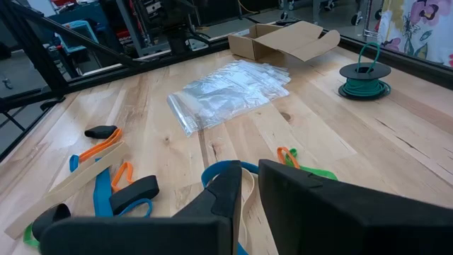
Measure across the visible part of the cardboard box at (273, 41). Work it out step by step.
Actual size ≈ 26.2 cm
Opposite edges: (228, 41), (339, 41)
Apparent size = 339 - 228 = 111 px
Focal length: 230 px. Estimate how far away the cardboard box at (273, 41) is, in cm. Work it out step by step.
Distance = focal length · actual size / apparent size = 230 · 26.2 / 111 = 54.3 cm
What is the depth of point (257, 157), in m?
0.287
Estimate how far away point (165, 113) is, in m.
0.433
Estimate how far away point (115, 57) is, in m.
0.633
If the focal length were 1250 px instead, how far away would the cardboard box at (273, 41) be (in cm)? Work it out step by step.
Distance = focal length · actual size / apparent size = 1250 · 26.2 / 111 = 295.0 cm
